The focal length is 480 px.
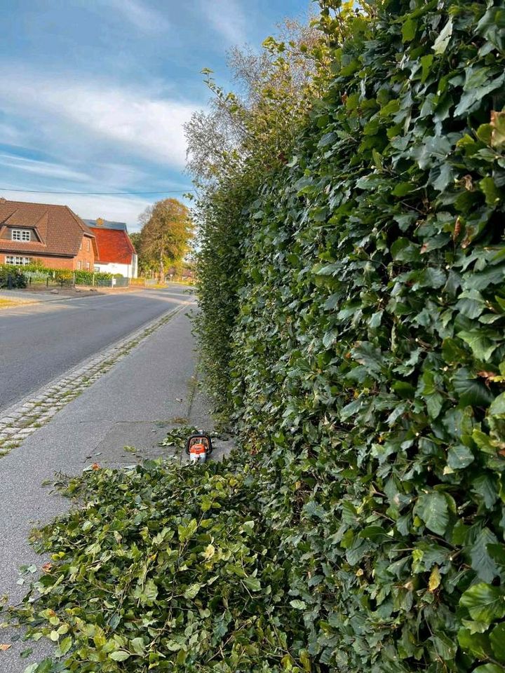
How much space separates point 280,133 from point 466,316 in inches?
104

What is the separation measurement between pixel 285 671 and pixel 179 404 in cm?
477

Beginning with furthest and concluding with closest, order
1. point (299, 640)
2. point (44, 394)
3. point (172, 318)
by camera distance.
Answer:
point (172, 318) → point (44, 394) → point (299, 640)

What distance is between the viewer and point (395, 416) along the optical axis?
1468 millimetres

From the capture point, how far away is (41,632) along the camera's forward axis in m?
2.43

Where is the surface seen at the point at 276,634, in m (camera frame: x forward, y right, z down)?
(2.30, 0.12, 1.44)

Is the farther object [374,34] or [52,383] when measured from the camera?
[52,383]

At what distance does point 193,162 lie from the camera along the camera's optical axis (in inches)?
743

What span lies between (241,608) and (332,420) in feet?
4.00

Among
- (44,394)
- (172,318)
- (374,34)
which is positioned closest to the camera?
(374,34)

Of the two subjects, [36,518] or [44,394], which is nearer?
[36,518]

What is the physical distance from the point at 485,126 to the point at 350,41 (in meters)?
1.14

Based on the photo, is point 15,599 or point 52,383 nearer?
point 15,599

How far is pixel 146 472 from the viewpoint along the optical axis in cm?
396

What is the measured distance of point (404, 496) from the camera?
4.78 ft

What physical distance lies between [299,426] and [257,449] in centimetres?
110

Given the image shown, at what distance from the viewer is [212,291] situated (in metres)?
5.82

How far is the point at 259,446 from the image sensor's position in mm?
3410

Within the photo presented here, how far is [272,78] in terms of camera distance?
4.32 metres

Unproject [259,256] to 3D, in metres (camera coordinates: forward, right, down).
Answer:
(3.78, 0.05, -0.64)

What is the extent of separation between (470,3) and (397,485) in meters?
1.42

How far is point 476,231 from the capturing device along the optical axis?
4.01 feet

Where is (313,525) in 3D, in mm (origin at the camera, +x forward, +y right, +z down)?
(2232, 285, 888)
